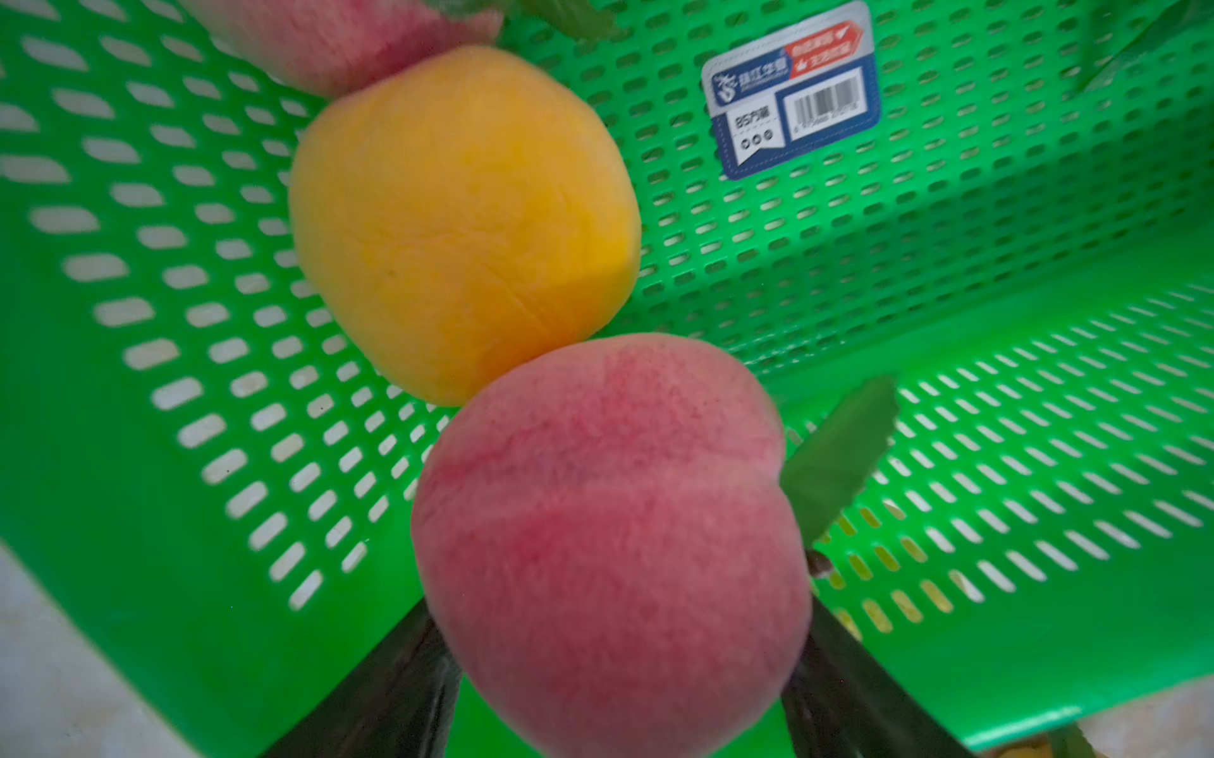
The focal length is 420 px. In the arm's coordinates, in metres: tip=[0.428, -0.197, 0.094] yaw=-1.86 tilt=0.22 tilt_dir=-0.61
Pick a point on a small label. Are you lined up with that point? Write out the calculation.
Small label: pixel (790, 90)
Where the gripper would land: (597, 450)
Gap right in the image: about 0.062 m
Gap up in the image: about 0.117 m
Image right, in the arm's axes = (cos(yaw), sin(yaw)) = (cos(-1.86), sin(-1.86)) = (-0.285, -0.958)
Image up, in the arm's axes = (-sin(yaw), cos(yaw)) = (0.958, -0.285)
Move = gap right * image right + gap up * image up = 0.062 * (-0.285, -0.958) + 0.117 * (0.958, -0.285) = (0.094, -0.093) m
New position = tip + move = (0.428, -0.197) + (0.094, -0.093) = (0.522, -0.290) m
Length of the move = sqrt(0.094^2 + (-0.093)^2) = 0.132 m
Lined up (within 0.02 m)? 0.132 >= 0.02, so no
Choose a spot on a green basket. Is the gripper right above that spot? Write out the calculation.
Green basket: pixel (984, 248)
Where the gripper would land: (597, 450)
Gap right in the image: about 0.142 m
Gap up in the image: about 0.072 m
Image right, in the arm's axes = (cos(yaw), sin(yaw)) = (cos(-1.86), sin(-1.86)) = (-0.285, -0.958)
Image up, in the arm's axes = (-sin(yaw), cos(yaw)) = (0.958, -0.285)
Move = gap right * image right + gap up * image up = 0.142 * (-0.285, -0.958) + 0.072 * (0.958, -0.285) = (0.029, -0.157) m
New position = tip + move = (0.428, -0.197) + (0.029, -0.157) = (0.457, -0.354) m
Length of the move = sqrt(0.029^2 + (-0.157)^2) = 0.160 m
Lined up (within 0.02 m)? 0.160 >= 0.02, so no
